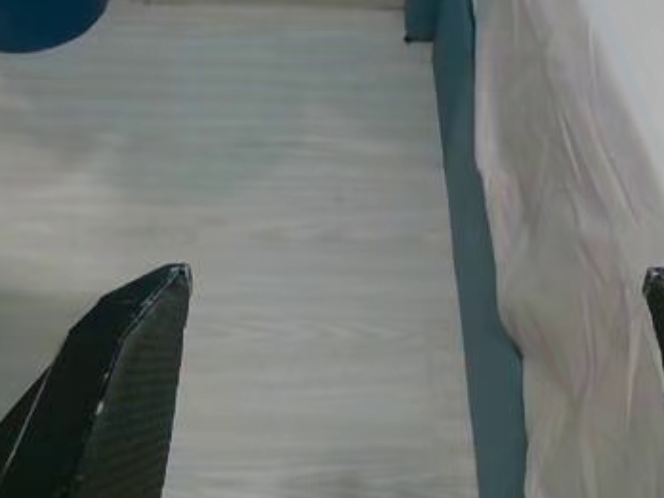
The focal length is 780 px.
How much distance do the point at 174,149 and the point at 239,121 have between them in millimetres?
95

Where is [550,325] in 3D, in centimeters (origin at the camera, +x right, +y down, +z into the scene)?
(15.7, 5.4, 55.4)

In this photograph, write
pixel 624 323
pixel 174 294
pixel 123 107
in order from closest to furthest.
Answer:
pixel 174 294 → pixel 624 323 → pixel 123 107

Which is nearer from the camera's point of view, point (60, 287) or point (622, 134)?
point (622, 134)

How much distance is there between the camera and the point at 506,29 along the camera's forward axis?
2.324 ft

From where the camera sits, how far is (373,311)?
892mm

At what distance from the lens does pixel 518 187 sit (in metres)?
0.663

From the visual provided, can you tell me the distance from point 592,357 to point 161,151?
655 millimetres

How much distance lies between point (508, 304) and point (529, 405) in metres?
0.085

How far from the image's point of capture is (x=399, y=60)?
1112mm

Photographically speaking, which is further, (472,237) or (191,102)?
(191,102)

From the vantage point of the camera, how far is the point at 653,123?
0.481 m

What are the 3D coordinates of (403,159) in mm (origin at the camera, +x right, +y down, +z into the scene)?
(95, -117, 1007)

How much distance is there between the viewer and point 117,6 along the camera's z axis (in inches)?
44.61

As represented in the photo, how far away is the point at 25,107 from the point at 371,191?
464 millimetres

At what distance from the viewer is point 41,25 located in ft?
3.419

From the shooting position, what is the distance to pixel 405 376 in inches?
33.78

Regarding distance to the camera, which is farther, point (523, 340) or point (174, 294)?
point (523, 340)

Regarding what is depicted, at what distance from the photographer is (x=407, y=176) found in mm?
992

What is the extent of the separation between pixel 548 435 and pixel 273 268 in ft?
1.422

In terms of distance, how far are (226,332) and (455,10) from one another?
474 millimetres

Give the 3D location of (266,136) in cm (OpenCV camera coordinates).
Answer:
(-8.5, -14.7, 101.2)

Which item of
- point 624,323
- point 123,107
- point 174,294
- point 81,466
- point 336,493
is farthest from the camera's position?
point 123,107
